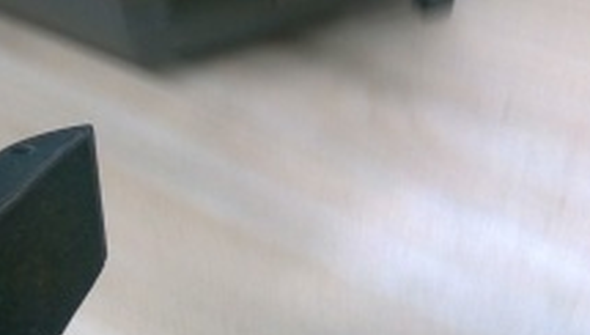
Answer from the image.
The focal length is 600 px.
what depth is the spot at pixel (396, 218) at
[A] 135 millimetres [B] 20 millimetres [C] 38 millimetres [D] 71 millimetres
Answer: [A] 135 millimetres
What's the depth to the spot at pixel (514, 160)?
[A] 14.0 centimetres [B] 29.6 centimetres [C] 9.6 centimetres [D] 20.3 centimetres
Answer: [A] 14.0 centimetres
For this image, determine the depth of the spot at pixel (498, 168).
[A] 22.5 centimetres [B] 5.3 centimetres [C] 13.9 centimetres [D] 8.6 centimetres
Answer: [C] 13.9 centimetres
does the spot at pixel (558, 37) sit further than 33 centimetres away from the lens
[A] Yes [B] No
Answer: [B] No
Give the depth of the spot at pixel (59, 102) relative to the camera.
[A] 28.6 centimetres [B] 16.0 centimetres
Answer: [B] 16.0 centimetres
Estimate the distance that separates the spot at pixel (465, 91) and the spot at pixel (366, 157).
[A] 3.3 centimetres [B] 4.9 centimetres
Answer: [A] 3.3 centimetres
